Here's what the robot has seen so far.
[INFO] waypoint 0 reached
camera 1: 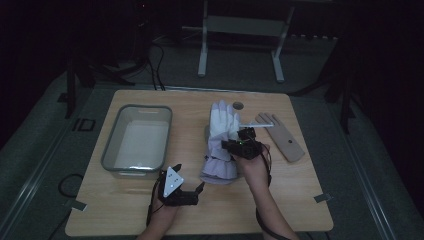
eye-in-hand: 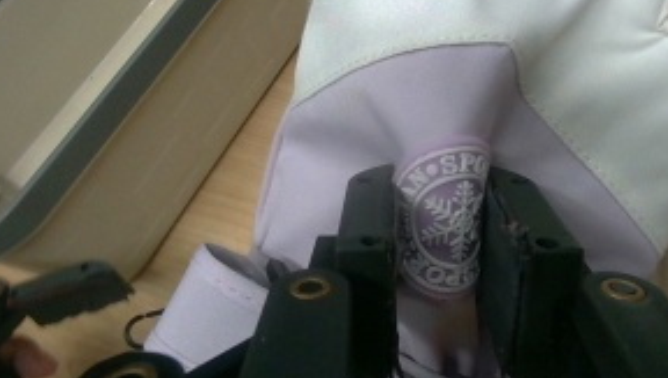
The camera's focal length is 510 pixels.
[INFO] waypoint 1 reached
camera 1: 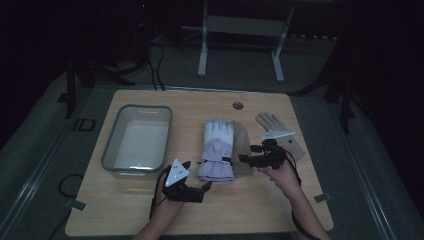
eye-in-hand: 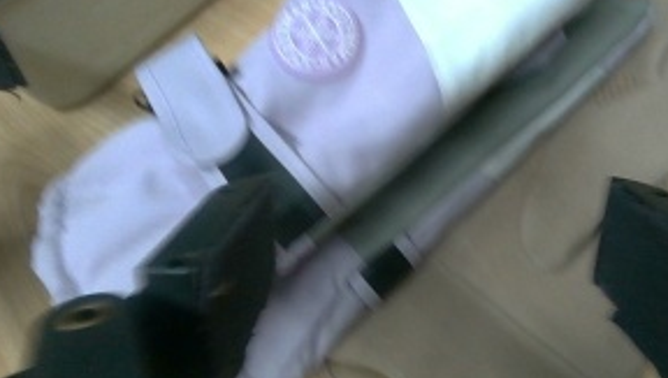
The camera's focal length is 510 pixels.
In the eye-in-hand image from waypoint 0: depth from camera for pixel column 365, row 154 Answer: approximately 10 centimeters
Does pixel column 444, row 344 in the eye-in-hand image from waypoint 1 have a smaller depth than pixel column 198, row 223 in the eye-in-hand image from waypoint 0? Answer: yes
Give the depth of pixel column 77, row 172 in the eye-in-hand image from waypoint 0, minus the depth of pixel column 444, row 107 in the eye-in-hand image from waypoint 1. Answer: 9 centimeters
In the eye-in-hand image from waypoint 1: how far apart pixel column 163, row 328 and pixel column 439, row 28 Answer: approximately 12 centimeters
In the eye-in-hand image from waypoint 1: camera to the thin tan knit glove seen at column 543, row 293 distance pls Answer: approximately 17 centimeters
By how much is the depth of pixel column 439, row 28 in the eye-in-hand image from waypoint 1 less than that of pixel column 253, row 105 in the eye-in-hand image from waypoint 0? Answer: 17 centimeters
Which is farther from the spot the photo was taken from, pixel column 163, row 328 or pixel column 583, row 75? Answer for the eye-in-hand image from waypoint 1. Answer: pixel column 583, row 75
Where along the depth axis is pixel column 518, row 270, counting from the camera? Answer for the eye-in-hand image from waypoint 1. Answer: approximately 18 centimeters
